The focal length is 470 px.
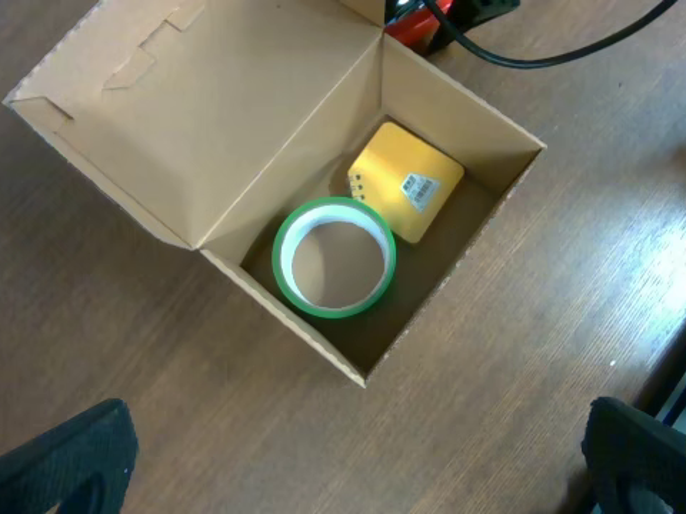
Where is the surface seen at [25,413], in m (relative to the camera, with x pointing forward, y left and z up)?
(0.380, 0.254, -0.125)

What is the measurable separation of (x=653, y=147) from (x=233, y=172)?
0.354 meters

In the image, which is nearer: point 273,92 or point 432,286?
point 273,92

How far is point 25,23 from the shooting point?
0.442 meters

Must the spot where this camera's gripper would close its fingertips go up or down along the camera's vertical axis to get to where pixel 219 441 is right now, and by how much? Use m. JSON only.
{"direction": "down", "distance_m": 0.111}

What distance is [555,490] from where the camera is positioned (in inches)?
13.60

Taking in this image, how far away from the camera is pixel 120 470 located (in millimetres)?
92

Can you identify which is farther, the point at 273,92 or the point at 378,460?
the point at 378,460

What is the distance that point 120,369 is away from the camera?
1.252 feet

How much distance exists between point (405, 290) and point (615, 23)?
31.5 cm

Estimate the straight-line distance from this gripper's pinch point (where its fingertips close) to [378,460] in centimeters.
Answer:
29.1

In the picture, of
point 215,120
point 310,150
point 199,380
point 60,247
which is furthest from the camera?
point 60,247

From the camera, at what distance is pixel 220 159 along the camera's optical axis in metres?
0.299

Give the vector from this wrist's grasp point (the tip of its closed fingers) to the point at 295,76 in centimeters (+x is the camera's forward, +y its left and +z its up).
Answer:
(21.4, 3.5, 15.4)

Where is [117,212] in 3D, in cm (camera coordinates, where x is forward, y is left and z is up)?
(40.6, 19.2, 3.9)

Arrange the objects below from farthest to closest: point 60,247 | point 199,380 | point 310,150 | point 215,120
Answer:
point 60,247 → point 199,380 → point 310,150 → point 215,120

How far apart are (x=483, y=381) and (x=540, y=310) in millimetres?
75

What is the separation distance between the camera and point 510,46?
411 mm

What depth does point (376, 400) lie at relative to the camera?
36.5cm

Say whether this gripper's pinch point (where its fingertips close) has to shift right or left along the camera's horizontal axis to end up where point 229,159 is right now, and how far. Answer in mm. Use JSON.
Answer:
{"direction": "left", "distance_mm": 76}

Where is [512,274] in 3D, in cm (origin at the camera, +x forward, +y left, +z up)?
(37.6, -14.0, -1.5)

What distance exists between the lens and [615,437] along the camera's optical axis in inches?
3.24

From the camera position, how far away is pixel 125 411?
3.72 inches

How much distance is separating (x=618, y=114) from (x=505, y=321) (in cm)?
21.1

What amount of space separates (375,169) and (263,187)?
10.5 cm

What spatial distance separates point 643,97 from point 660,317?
0.194m

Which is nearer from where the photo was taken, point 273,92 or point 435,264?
point 273,92
